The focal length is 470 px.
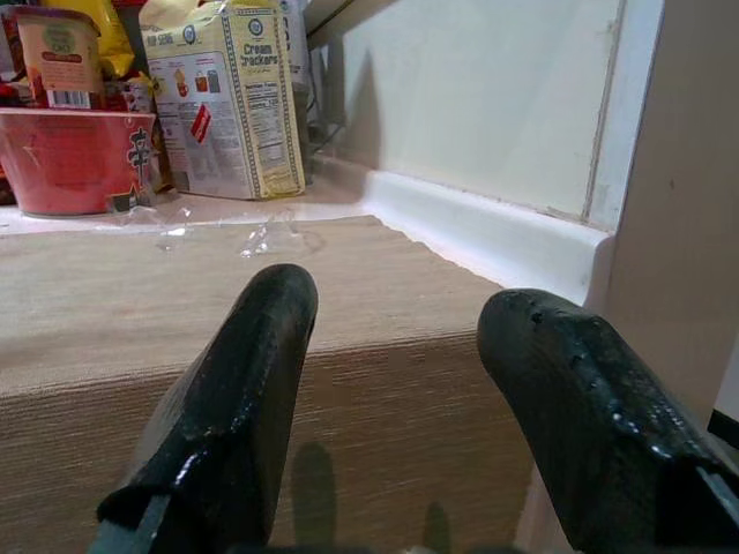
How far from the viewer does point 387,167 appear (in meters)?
0.459

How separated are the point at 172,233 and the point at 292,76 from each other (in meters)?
0.290

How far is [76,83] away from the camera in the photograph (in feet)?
1.378

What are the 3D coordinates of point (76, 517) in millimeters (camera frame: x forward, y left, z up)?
(164, 103, -87)

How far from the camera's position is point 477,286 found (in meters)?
0.242

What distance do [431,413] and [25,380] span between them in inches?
5.77

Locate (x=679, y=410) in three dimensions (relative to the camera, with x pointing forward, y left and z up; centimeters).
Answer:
(6.1, -4.1, -1.8)

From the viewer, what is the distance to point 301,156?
0.578m

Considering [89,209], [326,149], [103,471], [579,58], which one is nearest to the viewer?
[103,471]

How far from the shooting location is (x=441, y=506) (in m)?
0.220

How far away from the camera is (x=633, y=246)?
0.663 ft

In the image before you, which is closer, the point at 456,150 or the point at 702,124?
the point at 702,124

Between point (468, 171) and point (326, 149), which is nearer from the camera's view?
point (468, 171)

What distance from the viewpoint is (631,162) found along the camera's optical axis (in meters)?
0.191

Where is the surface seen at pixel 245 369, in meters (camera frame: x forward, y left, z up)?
(0.065, 0.017, -0.014)

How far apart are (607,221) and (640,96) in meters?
0.052

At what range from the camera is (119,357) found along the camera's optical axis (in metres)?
0.166

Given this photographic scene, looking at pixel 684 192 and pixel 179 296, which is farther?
pixel 179 296

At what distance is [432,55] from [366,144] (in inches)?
6.84

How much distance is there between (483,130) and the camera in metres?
0.294

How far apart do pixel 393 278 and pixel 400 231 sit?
0.113 meters

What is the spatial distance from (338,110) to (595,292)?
46.4cm

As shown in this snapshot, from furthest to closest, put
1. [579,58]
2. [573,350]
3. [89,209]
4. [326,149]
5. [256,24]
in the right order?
[326,149]
[256,24]
[89,209]
[579,58]
[573,350]
